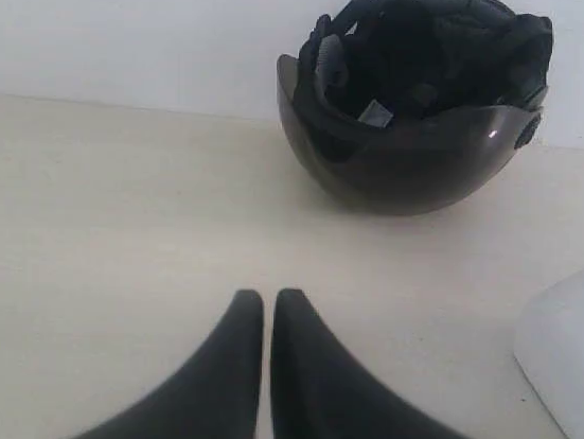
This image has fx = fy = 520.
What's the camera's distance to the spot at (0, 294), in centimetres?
37.6
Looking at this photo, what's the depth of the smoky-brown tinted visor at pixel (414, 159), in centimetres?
41.2
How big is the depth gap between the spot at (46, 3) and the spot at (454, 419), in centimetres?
25.6
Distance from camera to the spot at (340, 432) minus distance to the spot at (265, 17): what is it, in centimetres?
-54.3
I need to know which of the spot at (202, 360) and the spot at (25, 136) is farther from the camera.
spot at (25, 136)
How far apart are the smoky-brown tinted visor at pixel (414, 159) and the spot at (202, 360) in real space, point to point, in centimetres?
35.4
